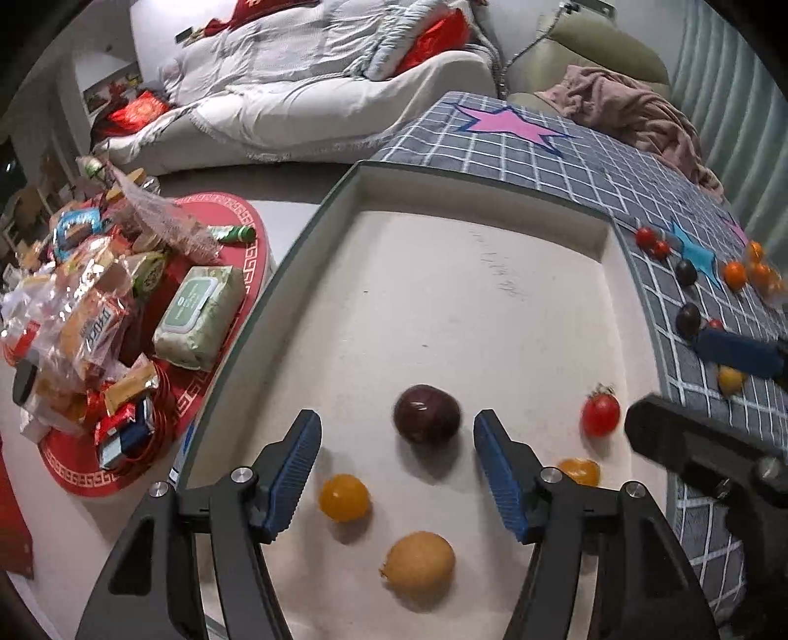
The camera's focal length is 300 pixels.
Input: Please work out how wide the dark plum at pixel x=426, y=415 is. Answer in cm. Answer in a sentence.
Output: Measured across, the dark plum at pixel x=426, y=415 comes to 2.8 cm.
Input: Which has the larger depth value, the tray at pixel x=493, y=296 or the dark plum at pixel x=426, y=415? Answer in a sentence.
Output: Checking the tray at pixel x=493, y=296 against the dark plum at pixel x=426, y=415, the farther from the camera turns out to be the tray.
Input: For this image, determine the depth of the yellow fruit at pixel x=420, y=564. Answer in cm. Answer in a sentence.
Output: Measured from the camera, the yellow fruit at pixel x=420, y=564 is 8.3 cm away.
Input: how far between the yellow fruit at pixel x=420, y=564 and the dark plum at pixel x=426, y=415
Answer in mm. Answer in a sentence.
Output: The 3D distance between the yellow fruit at pixel x=420, y=564 and the dark plum at pixel x=426, y=415 comes to 56 mm.
